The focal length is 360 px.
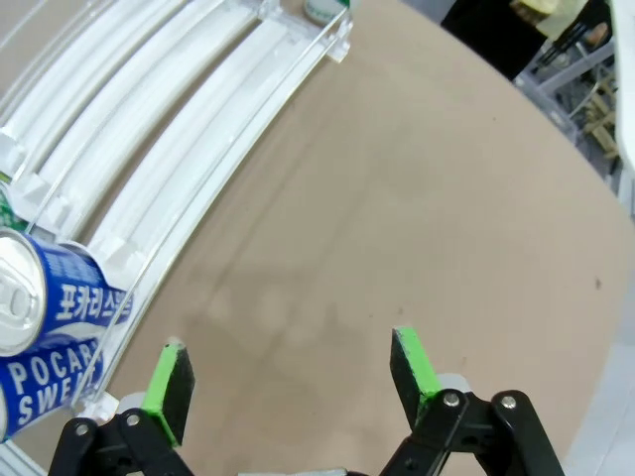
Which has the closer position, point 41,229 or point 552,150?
point 41,229

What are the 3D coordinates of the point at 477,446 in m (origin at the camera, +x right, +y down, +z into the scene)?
(0.048, 0.061, 0.090)

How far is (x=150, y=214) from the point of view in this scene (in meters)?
0.25

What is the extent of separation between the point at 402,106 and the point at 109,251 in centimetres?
27.3

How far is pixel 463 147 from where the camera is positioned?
12.71 inches

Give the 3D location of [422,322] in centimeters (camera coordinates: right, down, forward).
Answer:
(8.6, 6.4, 28.8)

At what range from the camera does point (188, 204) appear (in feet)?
0.82

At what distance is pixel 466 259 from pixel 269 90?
22.5 centimetres

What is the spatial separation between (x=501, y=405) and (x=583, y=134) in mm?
1968

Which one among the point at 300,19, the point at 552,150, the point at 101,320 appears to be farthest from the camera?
the point at 552,150

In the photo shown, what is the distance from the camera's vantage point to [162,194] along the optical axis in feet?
0.82

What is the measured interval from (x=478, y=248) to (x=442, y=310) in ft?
0.23

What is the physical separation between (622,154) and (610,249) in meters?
0.22

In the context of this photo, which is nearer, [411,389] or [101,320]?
[411,389]

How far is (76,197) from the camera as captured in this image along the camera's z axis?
23.4 centimetres

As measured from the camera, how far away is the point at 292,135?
0.29 m

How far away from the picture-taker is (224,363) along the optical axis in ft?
0.82

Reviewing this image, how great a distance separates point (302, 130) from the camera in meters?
0.29

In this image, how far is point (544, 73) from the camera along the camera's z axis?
1.41 metres

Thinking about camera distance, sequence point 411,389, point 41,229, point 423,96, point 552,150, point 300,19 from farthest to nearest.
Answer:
1. point 552,150
2. point 423,96
3. point 300,19
4. point 41,229
5. point 411,389

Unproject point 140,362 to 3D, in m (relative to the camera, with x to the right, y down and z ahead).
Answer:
(-0.132, 0.087, 0.237)

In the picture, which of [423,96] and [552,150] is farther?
[552,150]

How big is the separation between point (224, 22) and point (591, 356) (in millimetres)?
538
